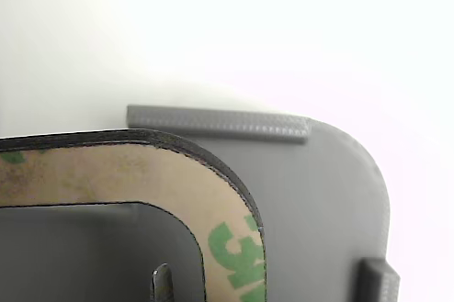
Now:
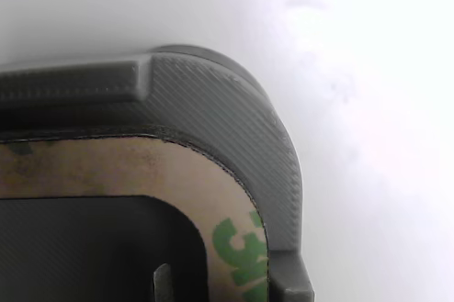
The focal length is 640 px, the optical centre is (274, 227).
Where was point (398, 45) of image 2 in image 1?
[450, 132]
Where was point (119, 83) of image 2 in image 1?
[296, 129]
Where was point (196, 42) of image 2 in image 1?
[312, 116]
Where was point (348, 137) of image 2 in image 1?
[411, 195]
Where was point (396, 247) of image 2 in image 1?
[438, 279]
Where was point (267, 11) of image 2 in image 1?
[364, 99]
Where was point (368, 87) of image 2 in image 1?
[428, 160]
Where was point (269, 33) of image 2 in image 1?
[364, 115]
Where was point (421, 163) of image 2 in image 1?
out of view
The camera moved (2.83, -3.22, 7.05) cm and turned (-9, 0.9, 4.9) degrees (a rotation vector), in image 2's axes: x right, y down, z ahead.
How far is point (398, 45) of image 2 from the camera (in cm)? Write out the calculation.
Same point in image 1: (450, 132)
Lens distortion: too large to triangulate
Depth by eye: about 17.9 cm
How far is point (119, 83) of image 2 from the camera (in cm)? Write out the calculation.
Same point in image 1: (296, 129)
Lens distortion: too large to triangulate
Depth by eye: about 11.2 cm
